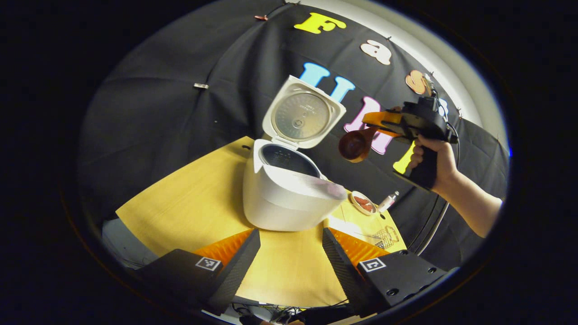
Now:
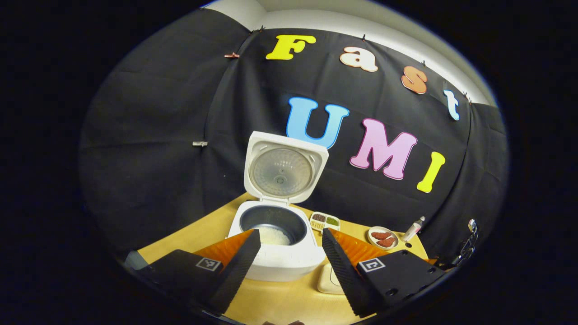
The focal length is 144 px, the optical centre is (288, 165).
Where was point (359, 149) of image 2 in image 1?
[354, 119]
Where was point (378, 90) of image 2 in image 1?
[384, 79]
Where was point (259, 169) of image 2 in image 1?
[283, 109]
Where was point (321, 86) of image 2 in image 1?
[337, 61]
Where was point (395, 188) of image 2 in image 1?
[376, 161]
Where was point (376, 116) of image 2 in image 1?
[375, 98]
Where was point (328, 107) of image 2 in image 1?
[337, 78]
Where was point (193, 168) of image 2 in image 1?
[186, 111]
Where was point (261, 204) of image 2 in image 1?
[273, 143]
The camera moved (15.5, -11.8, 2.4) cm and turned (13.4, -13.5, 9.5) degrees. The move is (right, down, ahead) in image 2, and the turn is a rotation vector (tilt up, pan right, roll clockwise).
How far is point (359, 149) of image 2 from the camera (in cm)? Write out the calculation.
In image 1: (354, 119)
Lens distortion: too large to triangulate
Depth by eye ≈ 69.8 cm
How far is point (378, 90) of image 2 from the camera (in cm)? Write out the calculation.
In image 1: (384, 79)
Lens distortion: too large to triangulate
Depth by eye ≈ 57.3 cm
